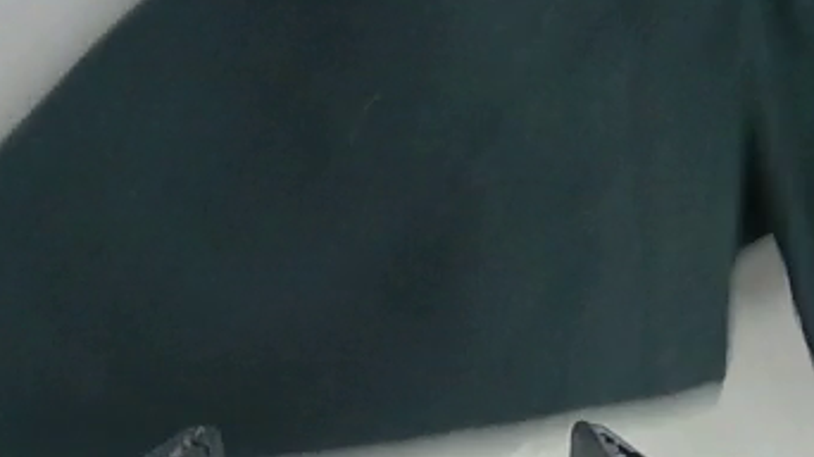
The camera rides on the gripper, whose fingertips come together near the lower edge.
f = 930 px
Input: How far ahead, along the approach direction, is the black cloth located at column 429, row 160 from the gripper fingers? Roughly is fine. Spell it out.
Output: seven centimetres
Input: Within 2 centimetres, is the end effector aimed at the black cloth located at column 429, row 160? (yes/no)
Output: yes
